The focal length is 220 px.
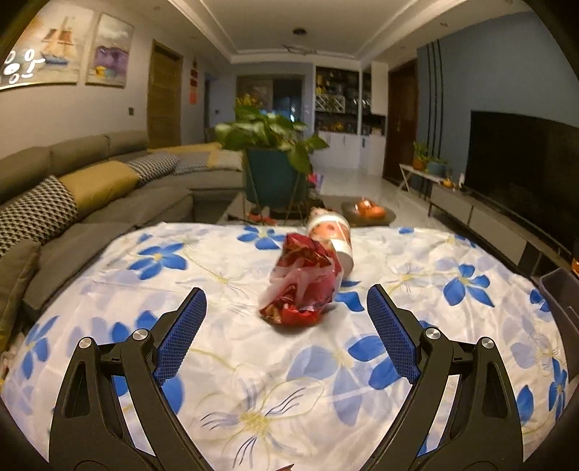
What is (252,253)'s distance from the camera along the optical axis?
0.34 m

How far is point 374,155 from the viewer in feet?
13.72

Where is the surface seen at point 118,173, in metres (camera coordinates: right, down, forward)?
(-1.213, -0.421, 1.193)

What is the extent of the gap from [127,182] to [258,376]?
5.409ft

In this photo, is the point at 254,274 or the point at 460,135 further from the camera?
the point at 460,135

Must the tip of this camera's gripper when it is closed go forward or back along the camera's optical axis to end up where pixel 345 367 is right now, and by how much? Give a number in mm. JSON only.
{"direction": "forward", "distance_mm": 33}

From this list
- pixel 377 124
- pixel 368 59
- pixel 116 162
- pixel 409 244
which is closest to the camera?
pixel 409 244

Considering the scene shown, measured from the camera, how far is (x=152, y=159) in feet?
5.33

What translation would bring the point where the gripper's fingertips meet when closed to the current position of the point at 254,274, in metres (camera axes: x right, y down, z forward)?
(-0.044, 0.021, 0.156)

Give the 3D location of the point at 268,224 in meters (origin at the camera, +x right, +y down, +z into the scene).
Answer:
(-0.070, -0.029, 0.813)

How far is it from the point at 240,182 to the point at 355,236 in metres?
1.30

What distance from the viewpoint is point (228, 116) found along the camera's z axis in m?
4.36

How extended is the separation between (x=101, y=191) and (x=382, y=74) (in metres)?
4.89

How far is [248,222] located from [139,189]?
3.897 ft

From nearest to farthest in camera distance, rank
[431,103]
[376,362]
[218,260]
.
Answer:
[376,362] → [218,260] → [431,103]

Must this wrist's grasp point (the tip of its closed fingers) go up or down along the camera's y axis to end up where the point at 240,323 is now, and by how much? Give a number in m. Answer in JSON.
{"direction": "down", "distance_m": 0.056}

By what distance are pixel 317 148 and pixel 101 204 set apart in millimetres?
1347

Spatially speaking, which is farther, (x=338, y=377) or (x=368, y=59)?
(x=368, y=59)

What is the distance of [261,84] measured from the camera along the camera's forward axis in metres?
4.16

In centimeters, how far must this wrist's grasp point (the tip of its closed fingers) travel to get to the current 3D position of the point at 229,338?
9.8

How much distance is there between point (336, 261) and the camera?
22.7 centimetres

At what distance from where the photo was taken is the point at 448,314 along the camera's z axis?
0.20m

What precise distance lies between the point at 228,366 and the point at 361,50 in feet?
16.36

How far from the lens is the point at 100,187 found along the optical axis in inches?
39.53

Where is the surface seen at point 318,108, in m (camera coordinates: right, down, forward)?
(0.685, -2.757, 4.381)

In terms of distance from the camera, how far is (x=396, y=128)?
348.3cm
